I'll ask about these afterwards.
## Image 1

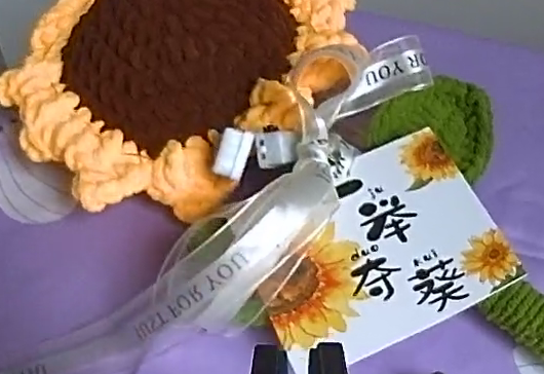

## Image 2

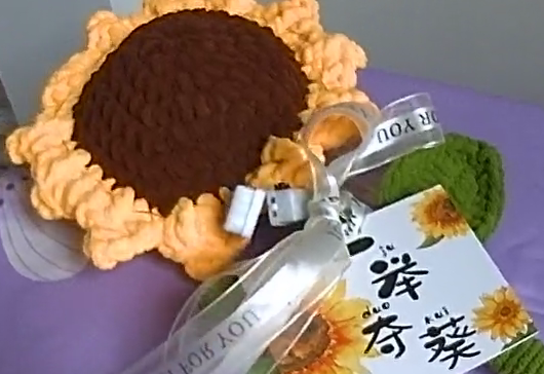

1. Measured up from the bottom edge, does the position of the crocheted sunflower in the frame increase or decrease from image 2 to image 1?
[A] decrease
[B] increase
[B]
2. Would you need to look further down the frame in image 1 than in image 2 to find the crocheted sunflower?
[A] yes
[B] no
[B]
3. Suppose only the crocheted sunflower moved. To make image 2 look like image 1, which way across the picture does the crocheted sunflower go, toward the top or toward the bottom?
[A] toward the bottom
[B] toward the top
[B]
